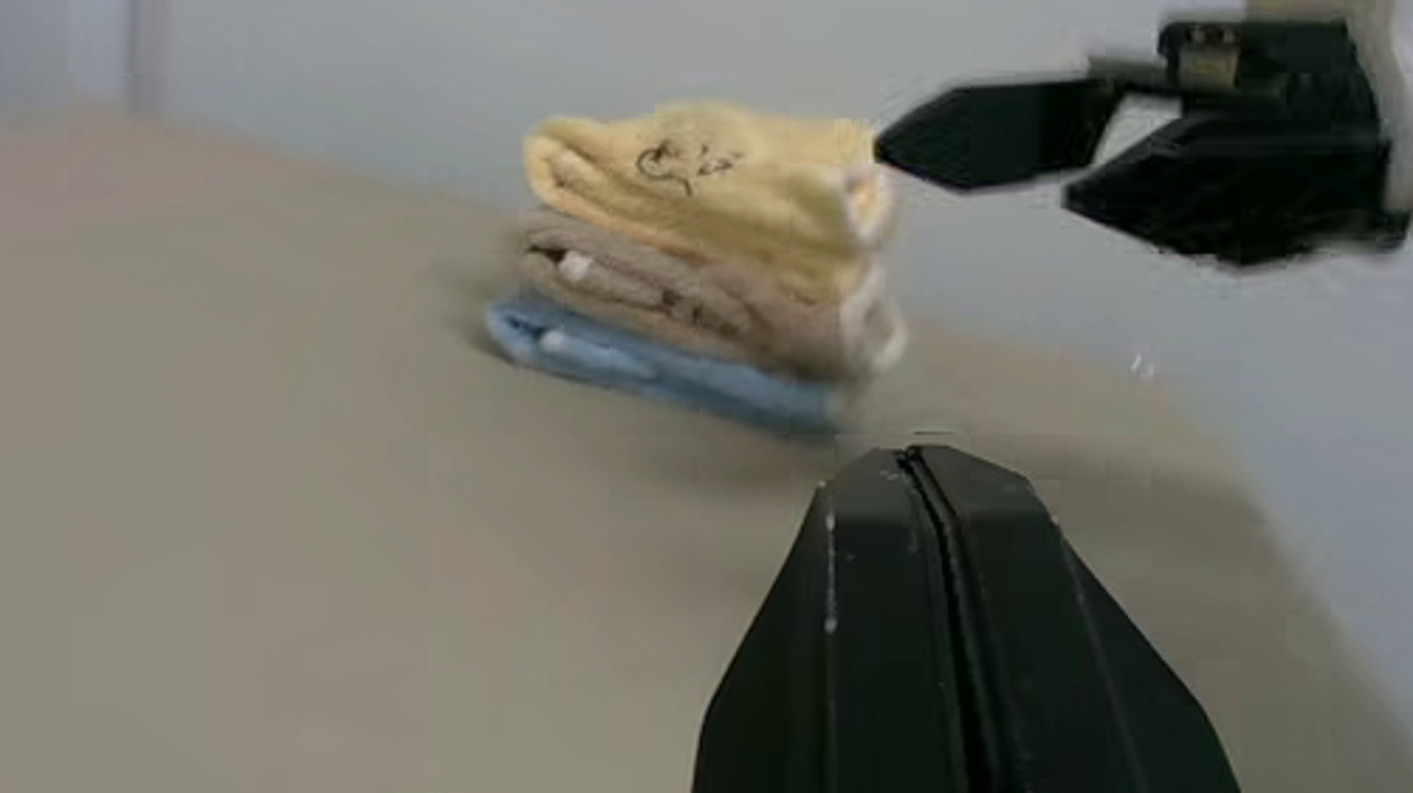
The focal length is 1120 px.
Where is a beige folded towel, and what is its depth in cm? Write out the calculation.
Pixel: (709, 286)
Edges: (524, 269), (902, 331)
Apparent size = √((902 - 524)² + (331 - 269)²) = 383 px
True size ≈ 17.8 cm
Depth = focal length × true size / apparent size = 1120 × 17.8 / 383 = 52.1 cm
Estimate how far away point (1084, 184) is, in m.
0.318
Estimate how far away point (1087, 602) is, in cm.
7.1
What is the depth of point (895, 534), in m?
0.076
